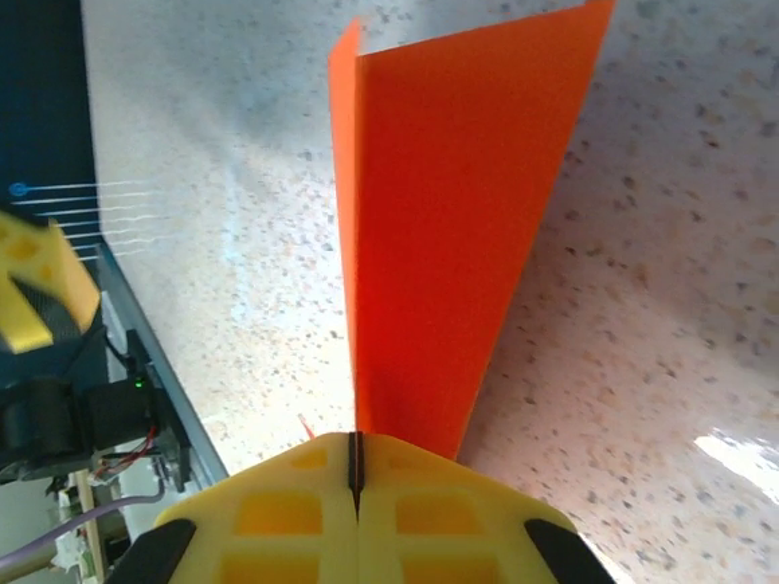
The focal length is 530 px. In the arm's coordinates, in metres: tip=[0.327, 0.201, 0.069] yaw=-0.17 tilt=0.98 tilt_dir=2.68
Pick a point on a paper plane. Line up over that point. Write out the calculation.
Paper plane: pixel (457, 223)
Going straight down, the gripper lands at: (569, 375)
Offset right in the image ≈ -0.011 m
Offset up in the image ≈ 0.039 m
Image right, in the arm's axes = (cos(yaw), sin(yaw)) = (cos(-0.17), sin(-0.17)) = (0.986, -0.169)
Image up, in the arm's axes = (-sin(yaw), cos(yaw)) = (0.169, 0.986)
Move = offset right * image right + offset up * image up = -0.011 * (0.986, -0.169) + 0.039 * (0.169, 0.986) = (-0.004, 0.040) m
Target = tip + move = (0.327, 0.201) + (-0.004, 0.040) = (0.323, 0.241) m
Distance to move = sqrt((-0.004)^2 + 0.040^2) = 0.040 m
Lined up before the move (within 0.02 m)? 0.040 >= 0.02, so no
